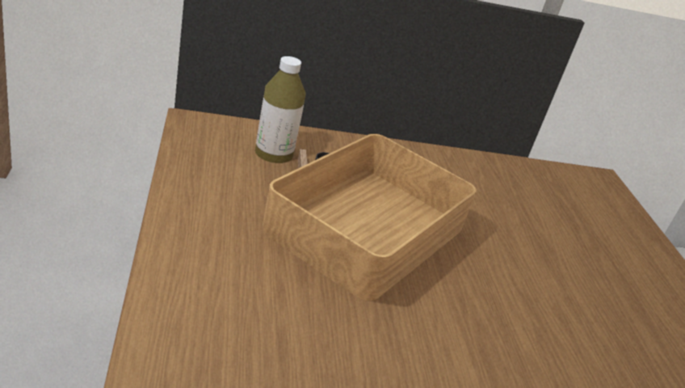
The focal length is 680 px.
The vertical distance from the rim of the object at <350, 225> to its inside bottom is 6.8 cm.
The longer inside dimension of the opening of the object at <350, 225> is 25.4 cm.
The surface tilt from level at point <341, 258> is 90 deg.
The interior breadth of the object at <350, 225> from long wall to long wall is 18.6 cm.
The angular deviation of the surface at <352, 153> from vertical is 0 deg.
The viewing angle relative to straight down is 57 deg.
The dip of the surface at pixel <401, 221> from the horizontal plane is 0 deg.
